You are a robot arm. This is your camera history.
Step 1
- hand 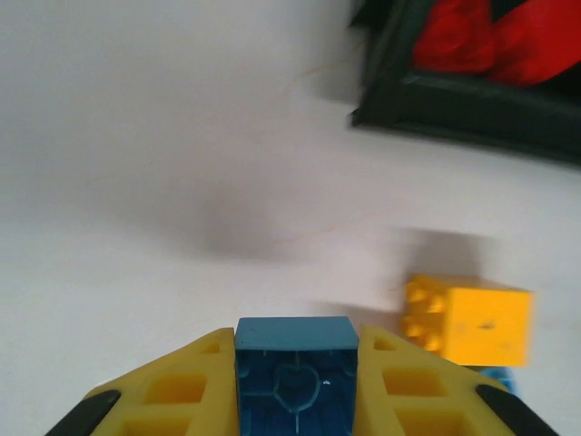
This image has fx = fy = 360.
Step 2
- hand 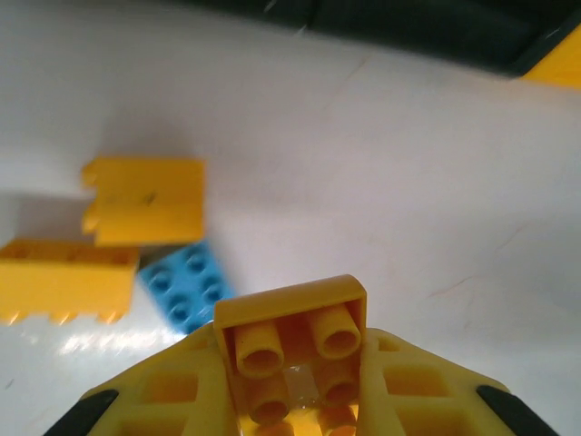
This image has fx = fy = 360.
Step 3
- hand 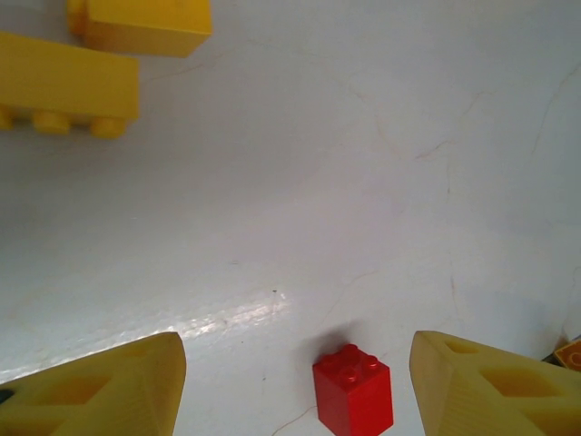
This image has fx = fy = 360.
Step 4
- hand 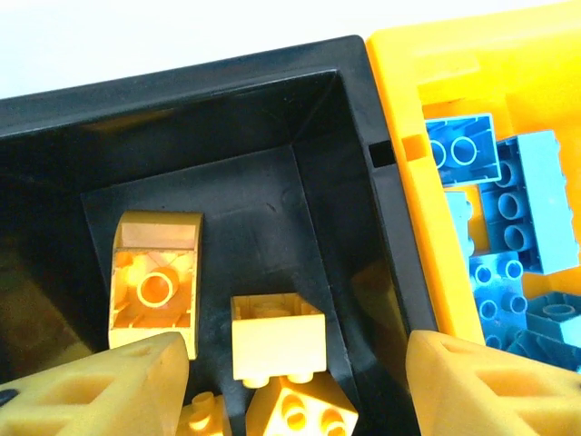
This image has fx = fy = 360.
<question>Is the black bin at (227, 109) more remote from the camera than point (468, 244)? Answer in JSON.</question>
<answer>{"value": false}</answer>
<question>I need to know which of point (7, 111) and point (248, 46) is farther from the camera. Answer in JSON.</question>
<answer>{"value": "point (248, 46)"}</answer>
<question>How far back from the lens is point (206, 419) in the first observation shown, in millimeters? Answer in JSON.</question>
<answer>{"value_mm": 56}</answer>
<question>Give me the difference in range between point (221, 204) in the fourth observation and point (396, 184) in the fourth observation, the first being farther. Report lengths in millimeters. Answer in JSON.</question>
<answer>{"value_mm": 66}</answer>
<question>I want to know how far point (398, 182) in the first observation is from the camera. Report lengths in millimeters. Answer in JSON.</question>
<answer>{"value_mm": 170}</answer>
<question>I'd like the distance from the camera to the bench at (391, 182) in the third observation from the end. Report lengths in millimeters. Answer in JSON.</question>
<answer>{"value_mm": 204}</answer>
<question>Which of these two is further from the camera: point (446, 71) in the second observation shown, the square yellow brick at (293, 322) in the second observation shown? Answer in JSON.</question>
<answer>{"value": "point (446, 71) in the second observation shown"}</answer>
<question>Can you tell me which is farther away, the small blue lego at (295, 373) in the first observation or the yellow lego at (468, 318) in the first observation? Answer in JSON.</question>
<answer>{"value": "yellow lego"}</answer>
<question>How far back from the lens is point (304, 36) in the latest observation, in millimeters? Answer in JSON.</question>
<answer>{"value_mm": 180}</answer>
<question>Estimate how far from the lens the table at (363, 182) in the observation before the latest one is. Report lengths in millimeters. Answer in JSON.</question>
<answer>{"value_mm": 214}</answer>
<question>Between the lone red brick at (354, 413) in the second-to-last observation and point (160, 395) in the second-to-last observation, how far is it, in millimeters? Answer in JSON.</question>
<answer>{"value_mm": 139}</answer>
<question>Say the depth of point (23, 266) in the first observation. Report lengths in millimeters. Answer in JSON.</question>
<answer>{"value_mm": 144}</answer>
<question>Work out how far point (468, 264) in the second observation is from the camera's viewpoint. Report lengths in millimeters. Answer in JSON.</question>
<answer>{"value_mm": 237}</answer>
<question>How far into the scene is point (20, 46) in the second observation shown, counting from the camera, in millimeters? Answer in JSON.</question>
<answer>{"value_mm": 134}</answer>
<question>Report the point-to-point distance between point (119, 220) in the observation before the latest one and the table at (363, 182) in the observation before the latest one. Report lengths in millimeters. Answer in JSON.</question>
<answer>{"value_mm": 135}</answer>
